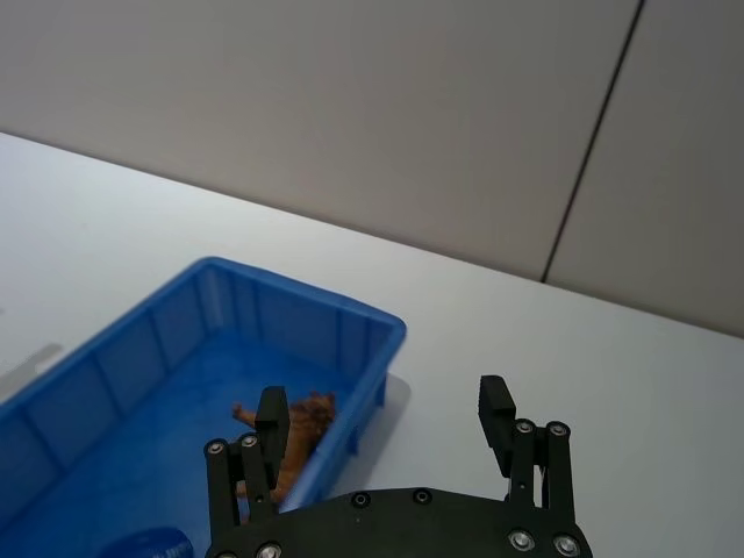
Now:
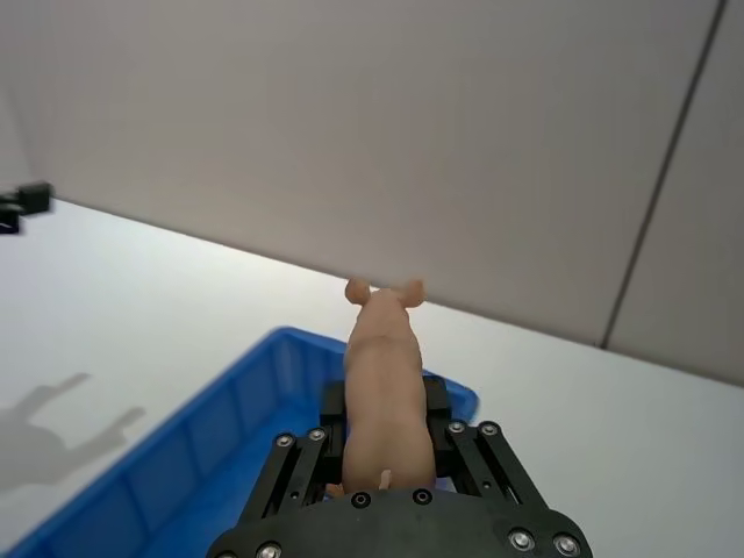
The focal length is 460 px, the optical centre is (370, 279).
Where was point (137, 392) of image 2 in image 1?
[54, 326]
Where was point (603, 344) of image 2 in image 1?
[543, 278]
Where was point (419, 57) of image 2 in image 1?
out of view
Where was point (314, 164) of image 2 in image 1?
[246, 82]
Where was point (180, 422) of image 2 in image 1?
[89, 355]
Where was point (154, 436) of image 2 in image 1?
[58, 370]
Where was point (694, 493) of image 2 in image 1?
[608, 412]
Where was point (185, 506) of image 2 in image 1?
[103, 439]
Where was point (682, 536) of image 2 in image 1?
[592, 451]
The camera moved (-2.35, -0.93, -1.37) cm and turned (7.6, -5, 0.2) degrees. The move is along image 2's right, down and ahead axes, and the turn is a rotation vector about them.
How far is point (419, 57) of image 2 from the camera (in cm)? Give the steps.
In image 1: out of view, so can't triangulate
Depth ≈ 43.9 cm
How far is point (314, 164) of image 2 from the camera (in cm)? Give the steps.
In image 1: (246, 82)
Lens distortion: small
Corrected for the turn = (246, 82) rotated by (-7.6, 5, -0.2) degrees = (292, 154)
Shift in x = 292 − 314 = -22 px
Pixels from centre = 292 − 370 = -78 px
Depth = (focal length × move right − pixels from centre × move ahead) ÷ shift = (460 × (-2.35) − (-78) × (-1.37)) ÷ (-22) = (-1081 − 106.86) ÷ (-22) = -1187.86 ÷ (-22) = 54.0 cm
